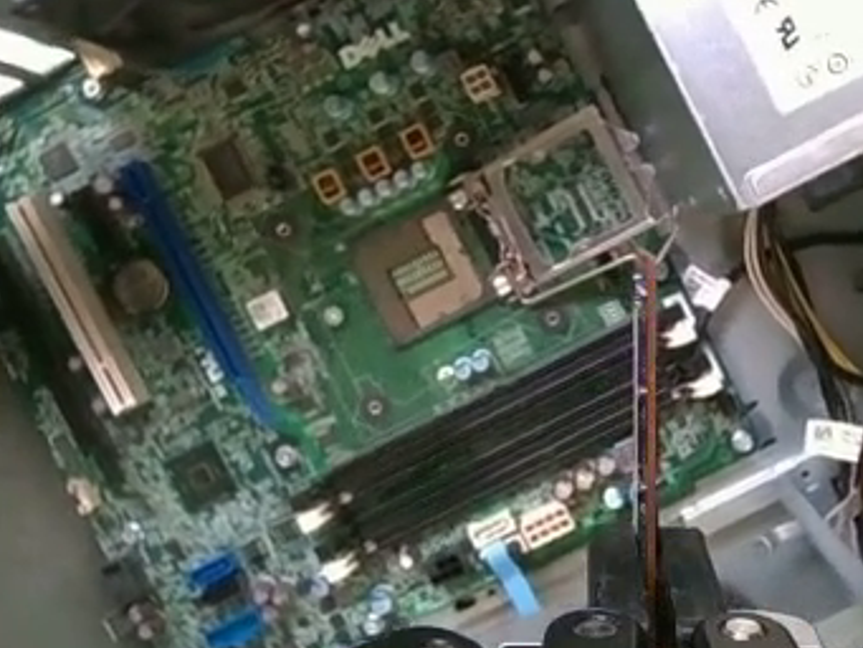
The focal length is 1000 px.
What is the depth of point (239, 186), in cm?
37.4
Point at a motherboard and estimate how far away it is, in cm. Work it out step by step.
Position in the image: (302, 287)
Edges: (54, 455), (648, 176)
Size in the image = √((648 − 54)² + (455 − 176)²) = 656 px
Actual size ≈ 25.0 cm
Depth = focal length × actual size / size in the image = 1000 × 25.0 / 656 = 38.1 cm
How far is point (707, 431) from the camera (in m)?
0.382
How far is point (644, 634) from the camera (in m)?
0.123
